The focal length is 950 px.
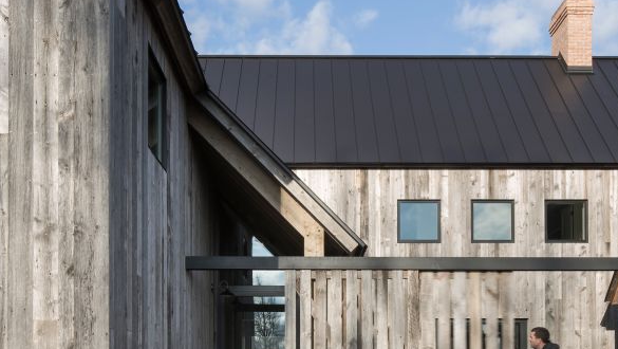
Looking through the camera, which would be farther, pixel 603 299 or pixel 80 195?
pixel 603 299

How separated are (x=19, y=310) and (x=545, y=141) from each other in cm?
1376

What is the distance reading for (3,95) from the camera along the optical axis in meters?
6.99

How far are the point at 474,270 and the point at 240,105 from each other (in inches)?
421

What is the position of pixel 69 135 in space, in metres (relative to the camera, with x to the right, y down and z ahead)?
(-1.73, -0.28, 6.92)

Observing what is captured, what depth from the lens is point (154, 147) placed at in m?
9.25

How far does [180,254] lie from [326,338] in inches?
75.1

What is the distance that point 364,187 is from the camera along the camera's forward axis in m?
18.0

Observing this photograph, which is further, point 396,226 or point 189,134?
point 396,226

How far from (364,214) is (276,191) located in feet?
23.2

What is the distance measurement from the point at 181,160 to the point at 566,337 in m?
9.77

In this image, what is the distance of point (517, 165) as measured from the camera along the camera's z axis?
707 inches

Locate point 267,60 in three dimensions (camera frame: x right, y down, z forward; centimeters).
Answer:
(-97, -267, 2269)

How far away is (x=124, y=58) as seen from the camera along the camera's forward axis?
7.59 m

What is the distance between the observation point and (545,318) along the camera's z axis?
57.9 feet

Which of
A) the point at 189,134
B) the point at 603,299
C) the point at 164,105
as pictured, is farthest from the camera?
the point at 603,299

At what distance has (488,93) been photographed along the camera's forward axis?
68.3ft

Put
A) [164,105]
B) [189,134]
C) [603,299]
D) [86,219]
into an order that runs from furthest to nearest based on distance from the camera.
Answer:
1. [603,299]
2. [189,134]
3. [164,105]
4. [86,219]

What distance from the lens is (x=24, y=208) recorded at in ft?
22.6

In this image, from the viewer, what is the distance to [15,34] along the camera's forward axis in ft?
23.1

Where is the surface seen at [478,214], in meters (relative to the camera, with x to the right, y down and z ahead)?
(3.21, 0.75, 17.99)

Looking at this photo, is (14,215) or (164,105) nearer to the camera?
(14,215)

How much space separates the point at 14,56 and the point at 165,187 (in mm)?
2964
